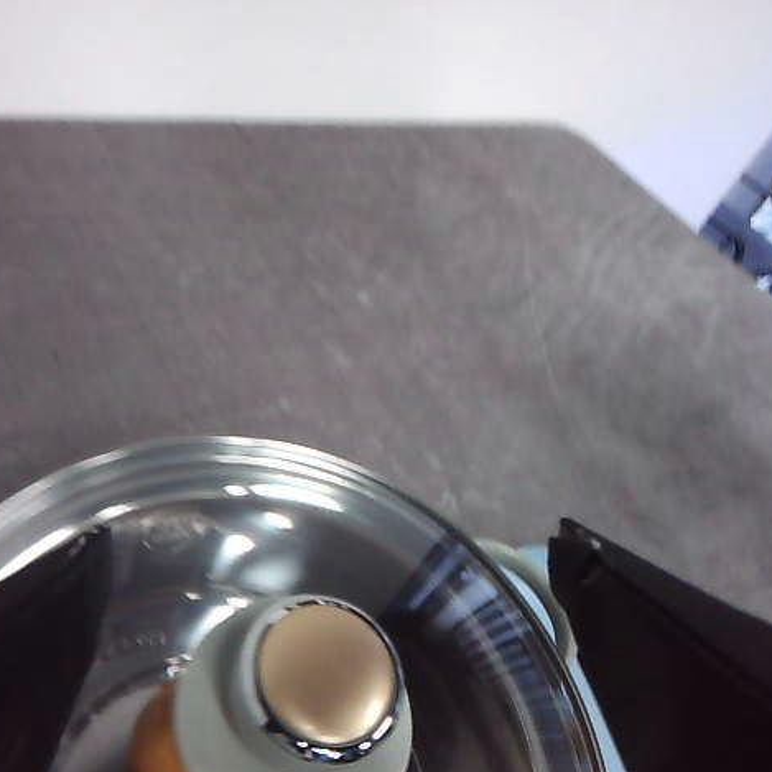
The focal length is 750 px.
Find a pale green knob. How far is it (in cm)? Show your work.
Pixel: (321, 682)
Edges: (273, 624), (379, 730)
Size in pixels = √((379 − 273)² + (730 − 624)²) = 150 px
Real size ≈ 4.0 cm
Distance = focal length × real size ÷ size in pixels = 750 × 4.0 ÷ 150 = 20.0 cm
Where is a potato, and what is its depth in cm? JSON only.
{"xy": [152, 746], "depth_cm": 28.3}
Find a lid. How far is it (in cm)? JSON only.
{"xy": [241, 545], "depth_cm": 33.4}
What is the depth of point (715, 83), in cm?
115.0
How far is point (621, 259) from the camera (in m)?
0.839
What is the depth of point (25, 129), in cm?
65.1
